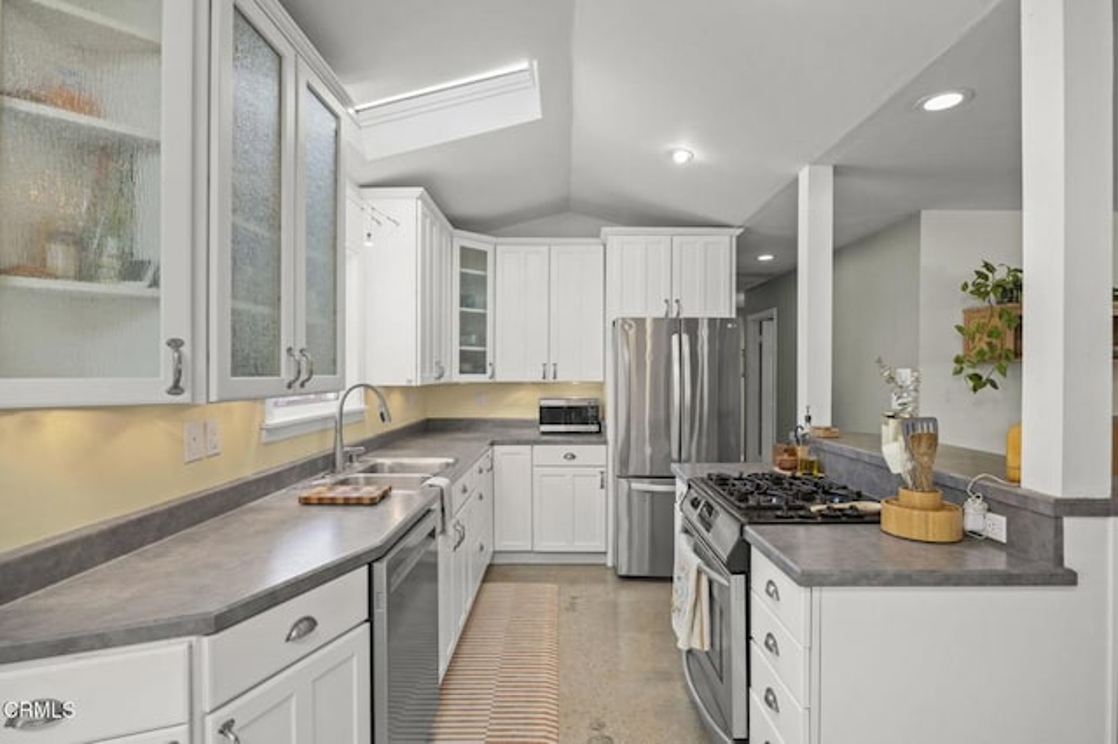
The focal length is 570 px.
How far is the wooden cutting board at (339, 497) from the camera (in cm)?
199.9
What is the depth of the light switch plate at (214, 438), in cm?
182.6
